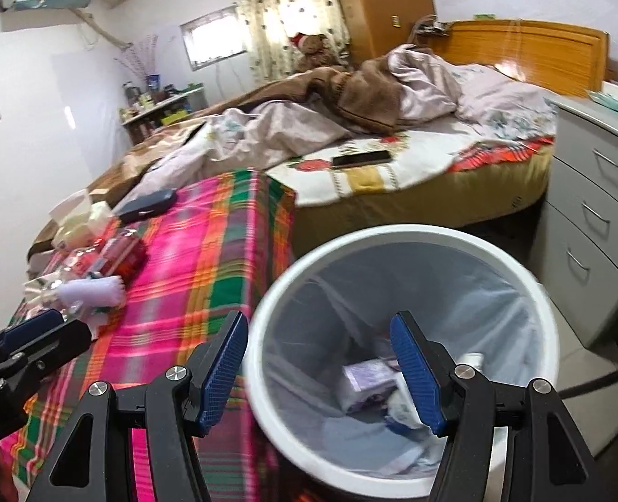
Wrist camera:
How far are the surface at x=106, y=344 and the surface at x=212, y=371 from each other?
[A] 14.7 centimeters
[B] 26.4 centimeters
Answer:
B
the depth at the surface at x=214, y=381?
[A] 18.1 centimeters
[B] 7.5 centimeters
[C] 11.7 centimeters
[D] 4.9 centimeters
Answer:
B
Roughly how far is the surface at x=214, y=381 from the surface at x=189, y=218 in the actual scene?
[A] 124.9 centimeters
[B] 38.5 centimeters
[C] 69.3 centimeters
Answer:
B
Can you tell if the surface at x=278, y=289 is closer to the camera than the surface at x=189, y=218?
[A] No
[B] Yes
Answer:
B
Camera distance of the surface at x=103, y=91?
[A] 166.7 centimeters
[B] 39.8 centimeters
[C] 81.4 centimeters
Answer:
A
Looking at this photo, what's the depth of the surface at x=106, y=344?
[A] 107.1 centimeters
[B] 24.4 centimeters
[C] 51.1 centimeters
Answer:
B
